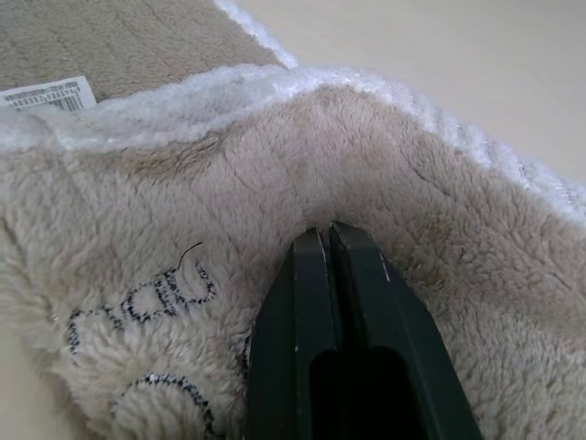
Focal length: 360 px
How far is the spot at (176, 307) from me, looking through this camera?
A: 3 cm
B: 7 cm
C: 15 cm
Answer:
B
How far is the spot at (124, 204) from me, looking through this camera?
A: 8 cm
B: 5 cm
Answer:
A
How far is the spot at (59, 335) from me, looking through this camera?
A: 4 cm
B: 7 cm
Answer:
B
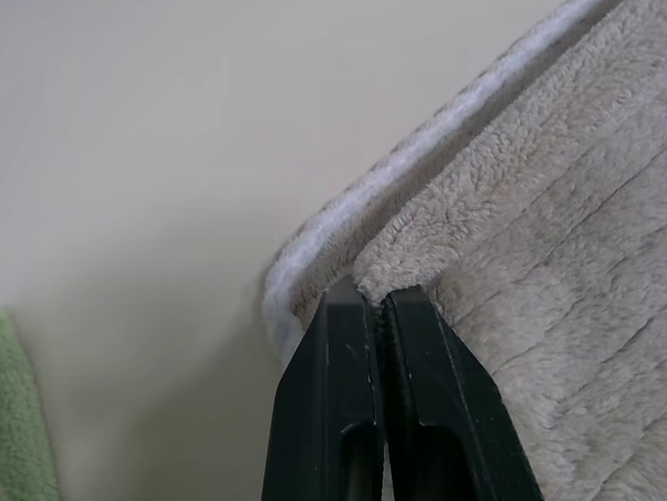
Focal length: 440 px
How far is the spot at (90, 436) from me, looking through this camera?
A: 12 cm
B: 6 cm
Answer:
A
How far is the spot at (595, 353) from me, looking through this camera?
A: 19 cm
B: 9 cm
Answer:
B
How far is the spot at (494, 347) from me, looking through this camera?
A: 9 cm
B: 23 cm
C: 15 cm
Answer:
A
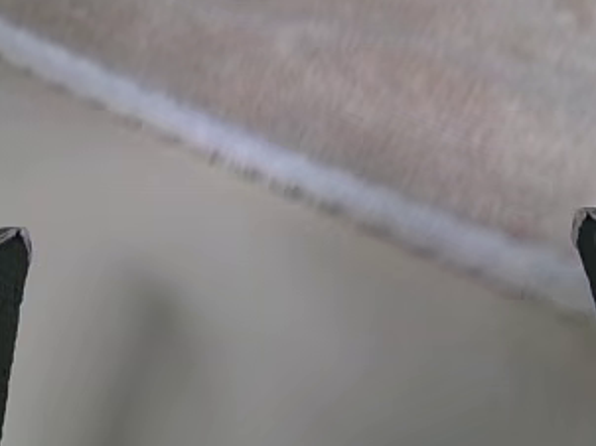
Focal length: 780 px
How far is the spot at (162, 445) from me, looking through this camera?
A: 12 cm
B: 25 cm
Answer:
A
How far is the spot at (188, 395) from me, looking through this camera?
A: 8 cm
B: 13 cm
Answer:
B
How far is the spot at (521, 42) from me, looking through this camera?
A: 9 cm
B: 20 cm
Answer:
B
